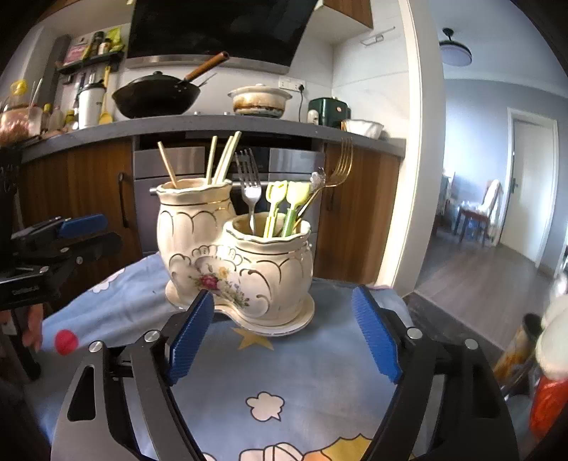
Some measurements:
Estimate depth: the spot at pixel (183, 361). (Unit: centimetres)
It's roughly 6.7 cm from the lens.
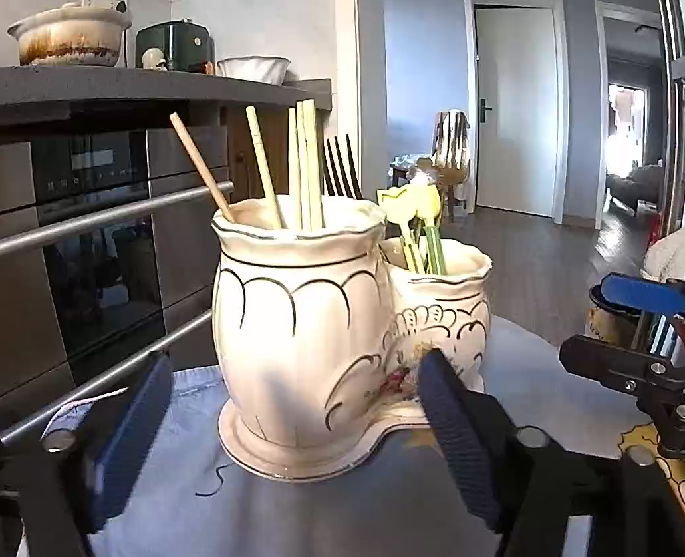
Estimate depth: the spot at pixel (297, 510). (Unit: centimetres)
It's roughly 19.6 cm from the lens.
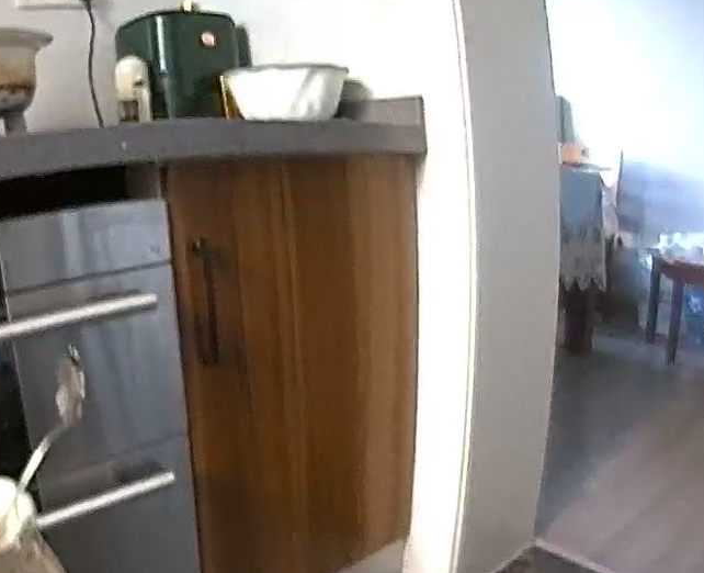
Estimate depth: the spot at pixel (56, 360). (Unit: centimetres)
It's roughly 65.7 cm from the lens.
